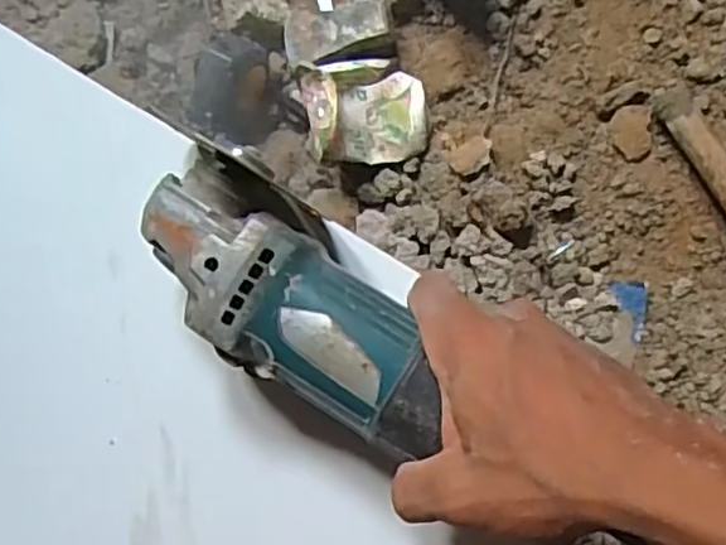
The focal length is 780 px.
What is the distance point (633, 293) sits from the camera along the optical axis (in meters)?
0.554

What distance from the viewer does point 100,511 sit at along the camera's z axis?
0.434m

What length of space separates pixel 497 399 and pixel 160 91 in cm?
42.7

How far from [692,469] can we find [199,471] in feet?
0.862

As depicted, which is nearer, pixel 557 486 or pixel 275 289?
pixel 557 486

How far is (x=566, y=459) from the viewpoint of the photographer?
0.277m

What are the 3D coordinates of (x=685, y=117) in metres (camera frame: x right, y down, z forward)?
(0.224, -0.108, 0.533)

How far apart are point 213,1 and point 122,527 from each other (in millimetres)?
396

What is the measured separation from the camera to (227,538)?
42.3 cm

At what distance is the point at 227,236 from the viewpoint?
1.154 feet

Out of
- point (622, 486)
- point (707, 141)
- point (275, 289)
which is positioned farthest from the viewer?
point (707, 141)

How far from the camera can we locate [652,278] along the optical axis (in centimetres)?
55.6

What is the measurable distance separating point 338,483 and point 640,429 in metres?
0.191

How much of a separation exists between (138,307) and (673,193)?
14.82 inches

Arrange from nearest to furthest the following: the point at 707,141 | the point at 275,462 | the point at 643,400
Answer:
the point at 643,400 → the point at 275,462 → the point at 707,141

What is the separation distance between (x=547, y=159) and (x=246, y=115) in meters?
0.223

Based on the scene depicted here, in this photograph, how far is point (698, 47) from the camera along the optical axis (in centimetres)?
55.7

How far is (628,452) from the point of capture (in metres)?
0.269

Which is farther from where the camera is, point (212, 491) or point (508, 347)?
point (212, 491)

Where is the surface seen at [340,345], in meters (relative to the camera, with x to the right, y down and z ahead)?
(-0.009, 0.032, 0.340)

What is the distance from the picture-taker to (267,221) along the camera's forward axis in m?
0.354

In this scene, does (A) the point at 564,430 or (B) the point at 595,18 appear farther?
(B) the point at 595,18

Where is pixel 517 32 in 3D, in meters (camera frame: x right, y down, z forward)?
(0.114, -0.178, 0.572)
